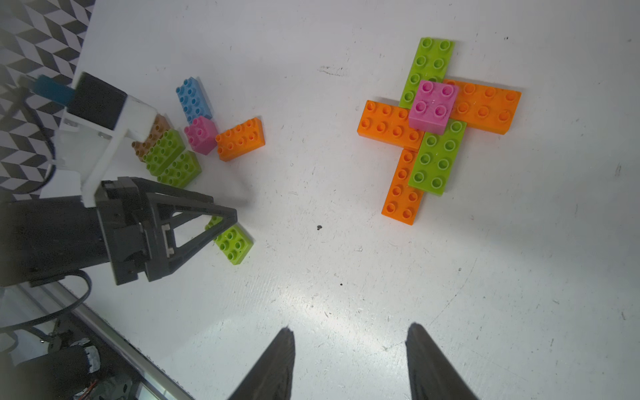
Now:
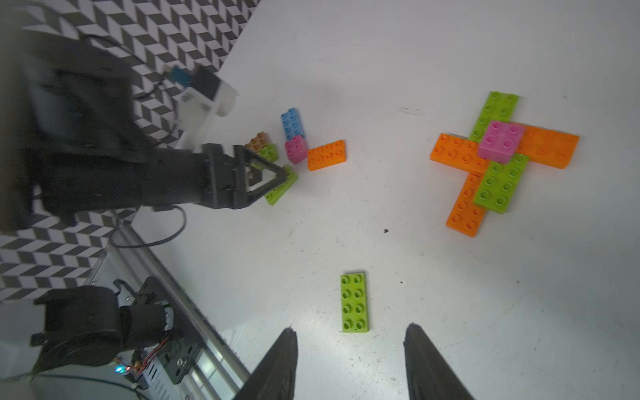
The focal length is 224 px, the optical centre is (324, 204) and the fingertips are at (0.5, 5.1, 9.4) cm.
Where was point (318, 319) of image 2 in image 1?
[258, 336]
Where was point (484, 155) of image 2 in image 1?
[416, 126]
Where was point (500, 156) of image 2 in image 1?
[433, 127]
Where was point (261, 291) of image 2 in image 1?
[193, 312]
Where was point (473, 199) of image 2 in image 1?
[408, 182]
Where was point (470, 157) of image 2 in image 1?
[401, 130]
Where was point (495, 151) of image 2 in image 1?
[426, 122]
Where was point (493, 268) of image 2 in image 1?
[434, 258]
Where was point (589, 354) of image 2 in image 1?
[527, 336]
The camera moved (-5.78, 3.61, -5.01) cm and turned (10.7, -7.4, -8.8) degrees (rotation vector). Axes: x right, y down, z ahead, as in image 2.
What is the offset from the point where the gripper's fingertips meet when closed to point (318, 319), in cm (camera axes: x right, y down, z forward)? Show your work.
In image 1: (258, 336)
Lens distortion: small
With the camera's turn undone = (258, 336) rotated by (-10.7, 7.4, 8.8) degrees = (257, 382)
Parallax in y = 382 − 319 = 63 px
Pixels from centre = 382 − 204 = 178 px
Depth = (focal length × move down − pixels from centre × move ahead) ÷ parallax = (224 × 3.61 − 178 × (-5.01)) ÷ 63 = (808.64 − (-891.78)) ÷ 63 = 1700.42 ÷ 63 = 27.0 cm
Right of the camera ≈ -0.8 cm
Down from the camera ≈ 13.0 cm
Offset = (right, down, depth) − fingertips = (-0.8, 13.0, 27.0) − (0.5, 5.1, 9.4) = (-1.3, 7.9, 17.6) cm
If I closed now, would that point be between the fingertips? no
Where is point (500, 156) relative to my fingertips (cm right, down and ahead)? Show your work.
In image 1: (433, 127)
Lens distortion: small
With the camera's turn undone = (433, 127) rotated by (-10.7, 7.4, 8.8) degrees = (474, 187)
Parallax in y = 187 − 156 = 31 px
Pixels from centre = 187 − 204 = -17 px
Depth = (focal length × move down − pixels from centre × move ahead) ÷ parallax = (224 × 3.61 − (-17) × (-5.01)) ÷ 31 = (808.64 − 85.17) ÷ 31 = 723.47 ÷ 31 = 23.3 cm
Right of the camera ≈ 18.2 cm
Down from the camera ≈ -4.7 cm
Offset = (right, down, depth) − fingertips = (18.2, -4.7, 23.3) − (0.5, 5.1, 9.4) = (17.7, -9.8, 13.9) cm
If I closed now, would that point be between the fingertips? no
